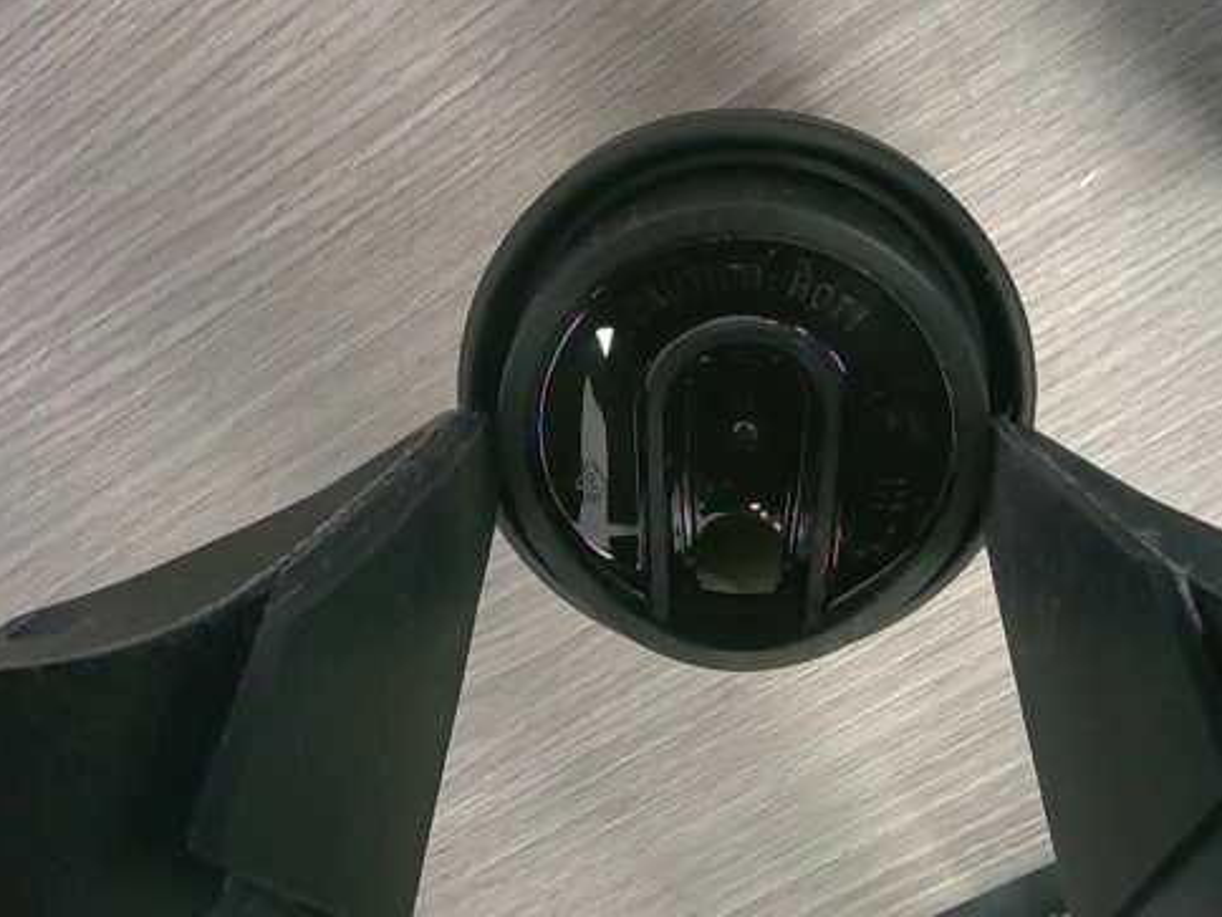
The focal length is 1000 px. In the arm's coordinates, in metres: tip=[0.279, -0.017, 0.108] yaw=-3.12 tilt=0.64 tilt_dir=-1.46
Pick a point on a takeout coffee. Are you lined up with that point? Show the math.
Takeout coffee: at (746, 274)
Spot straight below the gripper: (737, 437)
Error right in the image ~ 0.002 m
Error up in the image ~ 0.028 m
Image right, in the arm's axes = (cos(yaw), sin(yaw)) = (cos(-3.12), sin(-3.12)) = (-1.000, -0.022)
Image up, in the arm's axes = (-sin(yaw), cos(yaw)) = (0.022, -1.000)
Move = error right * image right + error up * image up = 0.002 * (-1.000, -0.022) + 0.028 * (0.022, -1.000) = (-0.001, -0.028) m
Target = tip + move = (0.279, -0.017) + (-0.001, -0.028) = (0.278, -0.045) m
Length of the move = sqrt((-0.001)**2 + (-0.028)**2) = 0.028 m
Lined up (within 0.02 m)? 0.028 >= 0.02, so no
